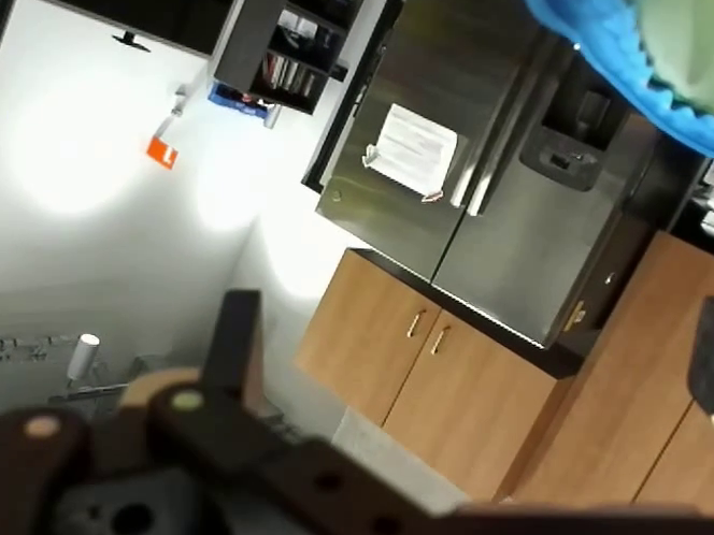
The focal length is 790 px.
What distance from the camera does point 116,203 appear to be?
4021 millimetres

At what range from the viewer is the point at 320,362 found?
3143mm

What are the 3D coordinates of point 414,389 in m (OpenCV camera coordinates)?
(0.204, 0.435, 2.847)

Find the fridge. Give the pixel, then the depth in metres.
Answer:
(518,273), 2.439 metres

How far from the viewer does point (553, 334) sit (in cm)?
238.1

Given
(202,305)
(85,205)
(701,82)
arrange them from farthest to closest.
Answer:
1. (202,305)
2. (85,205)
3. (701,82)

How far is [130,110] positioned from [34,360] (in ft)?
4.708

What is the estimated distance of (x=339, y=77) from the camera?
14.372 feet

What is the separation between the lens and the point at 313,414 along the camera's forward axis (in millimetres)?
4437

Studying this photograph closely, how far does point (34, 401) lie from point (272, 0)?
247.9 cm

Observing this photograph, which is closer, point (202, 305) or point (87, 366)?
point (87, 366)

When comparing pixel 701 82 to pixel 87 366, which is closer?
pixel 701 82

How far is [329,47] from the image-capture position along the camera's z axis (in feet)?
14.094

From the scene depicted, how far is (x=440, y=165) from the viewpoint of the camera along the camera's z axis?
257.8 cm

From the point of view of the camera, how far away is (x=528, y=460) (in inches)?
105.29

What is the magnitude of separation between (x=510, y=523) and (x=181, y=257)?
14.659 feet

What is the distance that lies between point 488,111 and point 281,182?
2369mm

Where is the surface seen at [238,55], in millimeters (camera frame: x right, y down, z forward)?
(-570, -1019, 3724)
